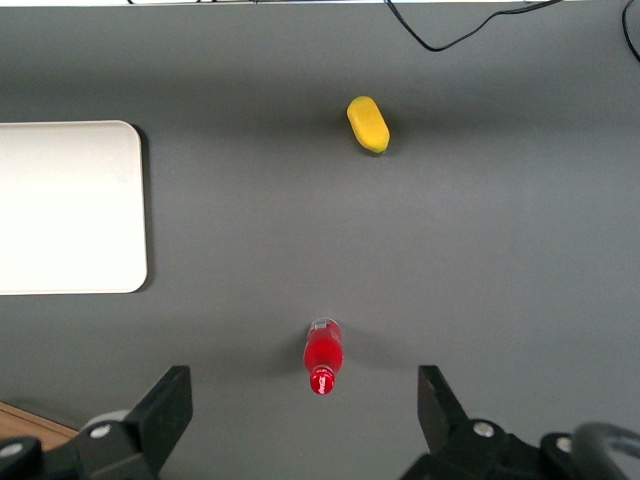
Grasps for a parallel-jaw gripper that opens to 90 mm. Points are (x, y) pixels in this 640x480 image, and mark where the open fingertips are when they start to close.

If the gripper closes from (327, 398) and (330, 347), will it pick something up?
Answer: Yes

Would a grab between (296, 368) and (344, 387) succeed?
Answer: Yes

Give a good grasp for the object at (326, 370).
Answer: [[301, 372], [342, 372]]

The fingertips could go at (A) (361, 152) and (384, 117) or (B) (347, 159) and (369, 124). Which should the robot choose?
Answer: A

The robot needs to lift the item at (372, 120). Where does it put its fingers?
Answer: [[347, 138], [385, 118]]

